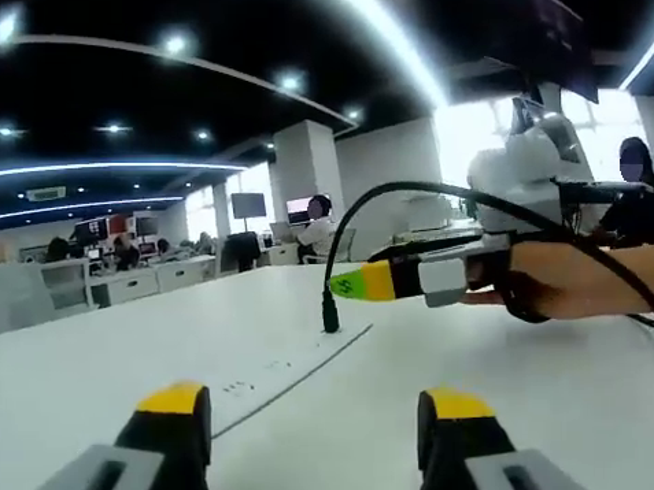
<question>Depth of point (x=125, y=148) from the viewer (cm)? Number only.</question>
<answer>369</answer>
<question>Which one is more distant from the lens: point (x=425, y=159) or point (x=218, y=262)?</question>
<answer>point (x=425, y=159)</answer>
<question>what is distance of point (x=200, y=69) to the camera
Answer in cm. Number only.</question>
<answer>257</answer>
